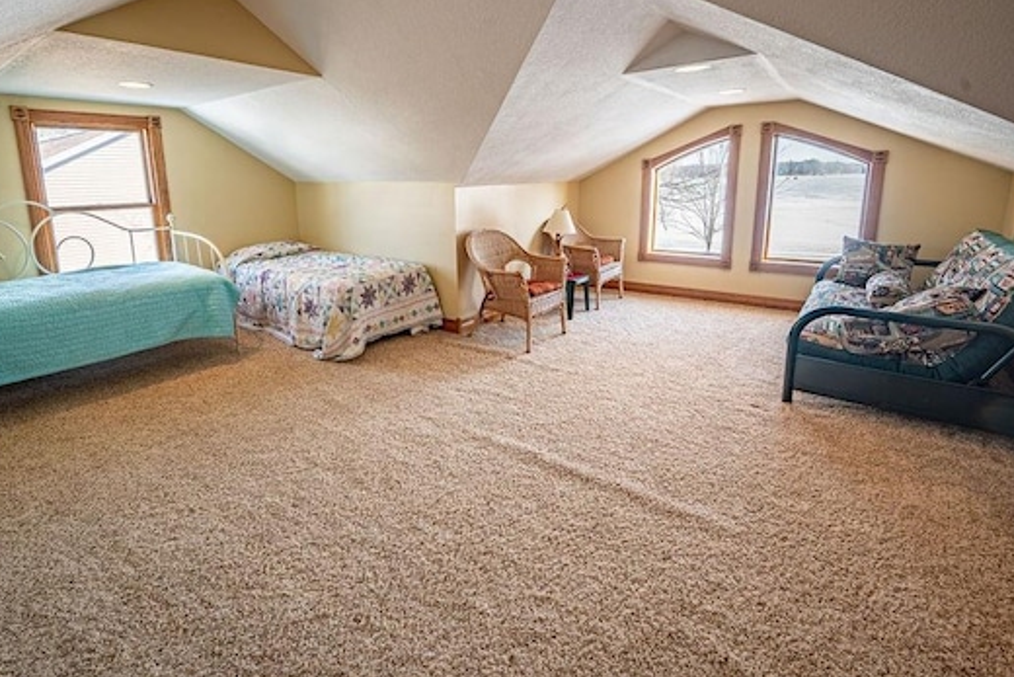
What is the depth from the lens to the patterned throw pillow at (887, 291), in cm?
329.3
